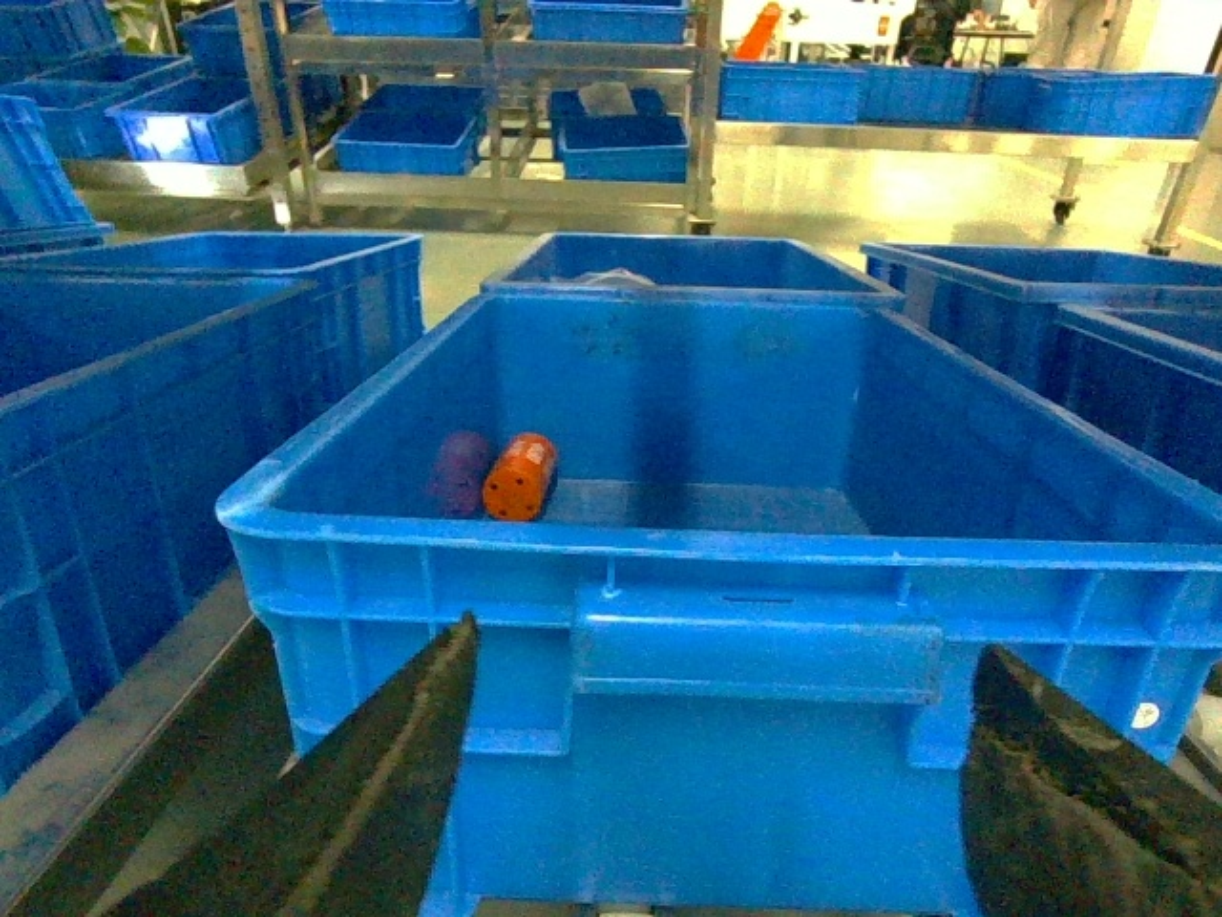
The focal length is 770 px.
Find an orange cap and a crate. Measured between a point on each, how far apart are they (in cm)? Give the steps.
Orange cap: at (516, 488), depth ≈ 54.7 cm
Crate: at (808, 505), depth ≈ 62.3 cm
Offset in the image plane ≈ 22.8 cm
Depth offset = 62.3 − 54.7 = 7.6 cm
Total distance = √(offset in the image plane² + depth offset²) = √(22.8² + 7.6²) = 24.0 cm
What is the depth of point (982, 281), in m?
0.69
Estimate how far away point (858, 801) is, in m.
0.26
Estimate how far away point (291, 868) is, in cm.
6.3
